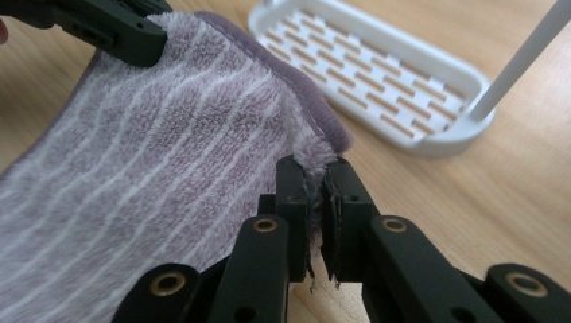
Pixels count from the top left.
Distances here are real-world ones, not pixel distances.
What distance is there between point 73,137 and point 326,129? Approximately 14.3 centimetres
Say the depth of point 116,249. Approximately 12.5 centimetres
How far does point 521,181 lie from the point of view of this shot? Approximately 14.9 centimetres
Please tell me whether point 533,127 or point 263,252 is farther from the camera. Point 533,127
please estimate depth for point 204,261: Approximately 11.6 centimetres
